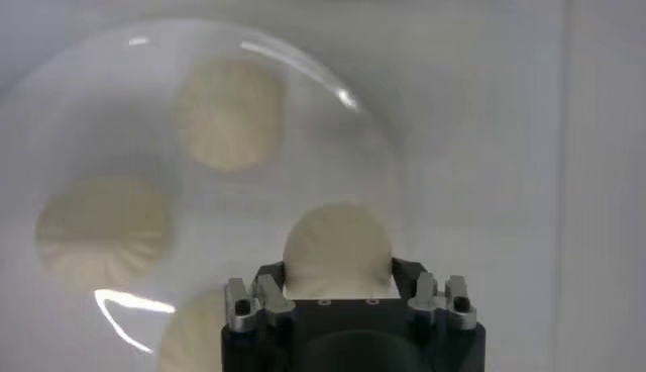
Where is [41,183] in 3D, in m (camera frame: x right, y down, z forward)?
(-0.200, -0.006, 0.232)

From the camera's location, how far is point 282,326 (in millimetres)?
147

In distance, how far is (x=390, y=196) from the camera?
0.959 ft

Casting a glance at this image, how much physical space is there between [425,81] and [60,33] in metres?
0.300

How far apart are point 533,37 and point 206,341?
42.9 centimetres

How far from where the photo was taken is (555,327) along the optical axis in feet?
1.171

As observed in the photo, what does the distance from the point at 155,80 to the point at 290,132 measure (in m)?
0.107

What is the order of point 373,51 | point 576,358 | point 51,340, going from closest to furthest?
point 51,340
point 373,51
point 576,358

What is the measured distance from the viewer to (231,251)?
0.269 m

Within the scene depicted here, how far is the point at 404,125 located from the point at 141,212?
23.5 cm

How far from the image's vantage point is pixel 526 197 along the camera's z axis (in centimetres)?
34.7

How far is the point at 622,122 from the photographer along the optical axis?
12.80 inches

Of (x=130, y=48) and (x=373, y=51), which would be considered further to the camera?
(x=373, y=51)

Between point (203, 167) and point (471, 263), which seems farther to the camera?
point (471, 263)

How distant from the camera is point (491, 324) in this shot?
33.9cm

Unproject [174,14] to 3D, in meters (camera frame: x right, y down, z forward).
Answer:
(-0.120, -0.140, 0.261)

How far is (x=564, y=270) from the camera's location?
351mm
